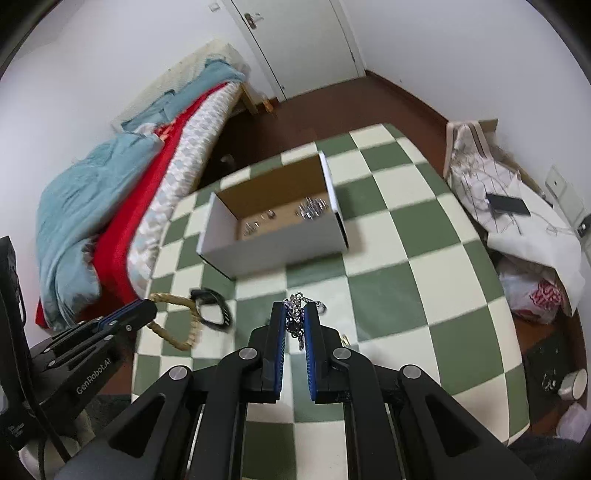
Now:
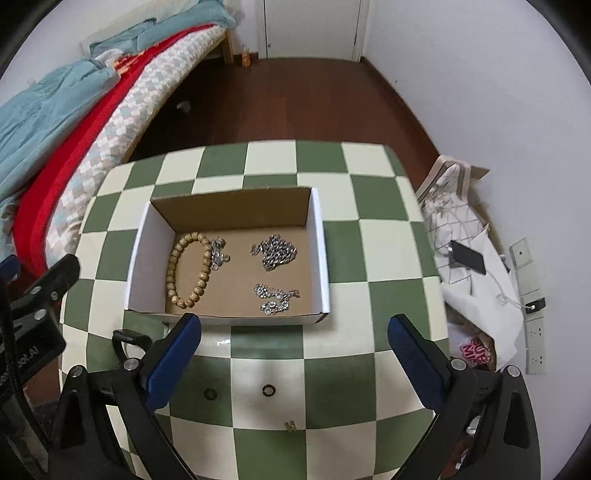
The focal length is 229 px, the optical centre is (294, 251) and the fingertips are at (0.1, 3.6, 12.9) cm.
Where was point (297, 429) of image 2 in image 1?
[350, 343]
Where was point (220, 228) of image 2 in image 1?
[270, 206]
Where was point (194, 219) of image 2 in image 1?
[249, 204]
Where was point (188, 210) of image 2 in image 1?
[244, 196]
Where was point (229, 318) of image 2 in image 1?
[279, 241]
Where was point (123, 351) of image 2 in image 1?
[199, 311]
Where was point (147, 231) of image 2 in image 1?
[215, 215]
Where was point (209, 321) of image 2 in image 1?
[266, 260]
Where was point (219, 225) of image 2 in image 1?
[268, 205]
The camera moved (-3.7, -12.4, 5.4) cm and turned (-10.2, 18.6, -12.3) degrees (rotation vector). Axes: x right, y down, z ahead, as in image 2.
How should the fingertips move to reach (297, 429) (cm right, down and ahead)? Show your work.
In image 1: (350, 343)
Lens distortion: too large to triangulate
Depth by eye ≈ 18.1 cm
Right of the camera ≈ 0.3 cm
Down from the camera ≈ 18.3 cm
Offset = (right, down, depth) − fingertips = (0.3, 18.3, 18.1) − (0.1, 3.6, 12.9) = (0.2, 14.7, 5.2) cm
Between the fingers? no
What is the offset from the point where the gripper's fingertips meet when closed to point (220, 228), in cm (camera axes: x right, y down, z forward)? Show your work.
In image 1: (270, 206)
Lens distortion: small
With the camera's turn undone = (270, 206) rotated by (10.2, -18.6, 12.3) degrees = (203, 142)
Shift in y = 142 − 228 = -86 px
Pixels from centre = 142 − 251 = -109 px
Depth = (focal length × move down − pixels from centre × move ahead) ÷ shift = (229 × (-12.4) − (-109) × 5.4) ÷ (-86) = (-2839.6 − (-588.6)) ÷ (-86) = -2251 ÷ (-86) = 26.2 cm
Right of the camera ≈ -8.8 cm
Down from the camera ≈ -2.8 cm
Offset = (right, down, depth) − fingertips = (-8.8, -2.8, 26.2) − (0.1, 3.6, 12.9) = (-8.9, -6.4, 13.3) cm
Between the fingers? no
